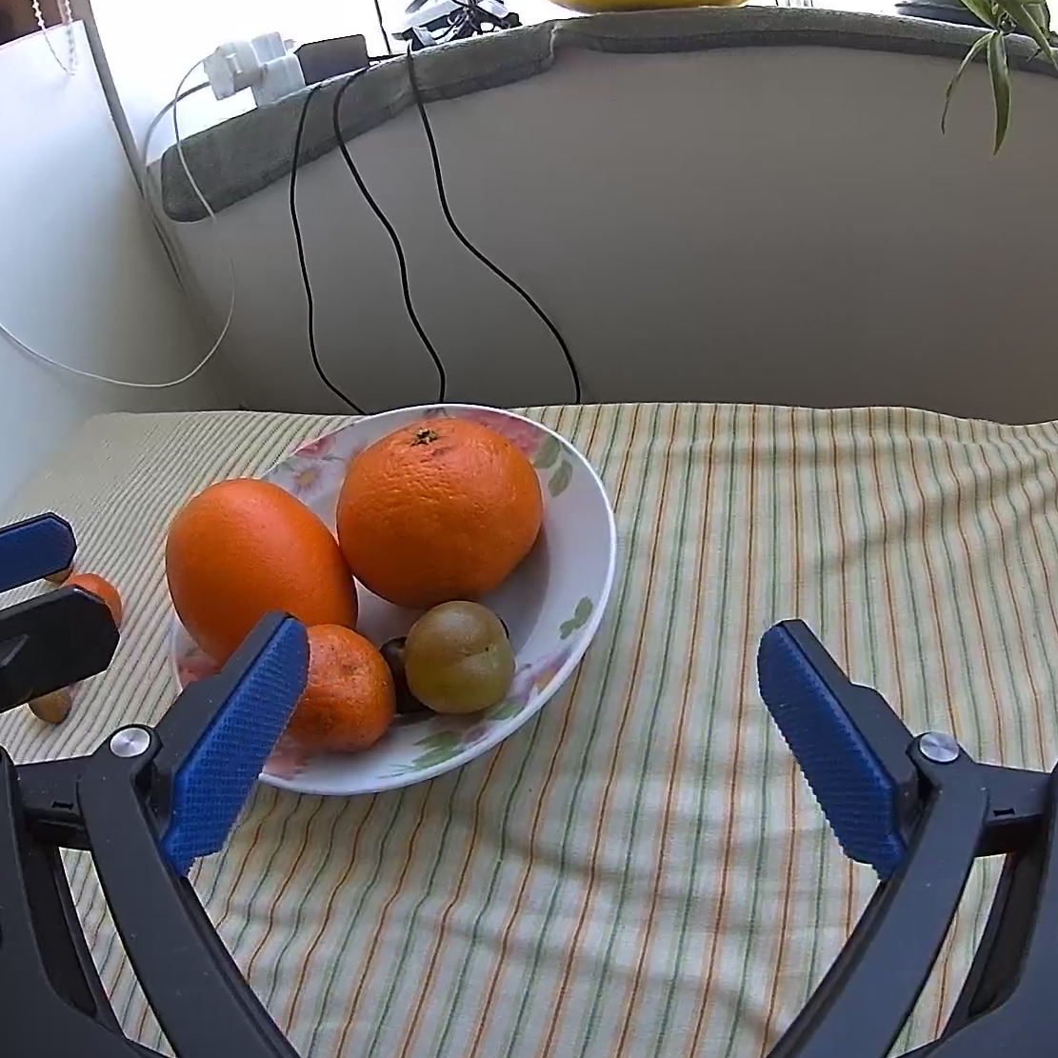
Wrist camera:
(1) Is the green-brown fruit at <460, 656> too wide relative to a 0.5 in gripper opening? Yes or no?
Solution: Yes.
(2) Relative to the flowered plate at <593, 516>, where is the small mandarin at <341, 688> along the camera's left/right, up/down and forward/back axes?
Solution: Left: 2.9 in, then down: 1.7 in, then back: 2.2 in.
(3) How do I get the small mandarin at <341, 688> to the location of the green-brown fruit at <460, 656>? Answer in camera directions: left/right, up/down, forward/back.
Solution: Right: 1.3 in, then up: 0.4 in, then forward: 0.2 in.
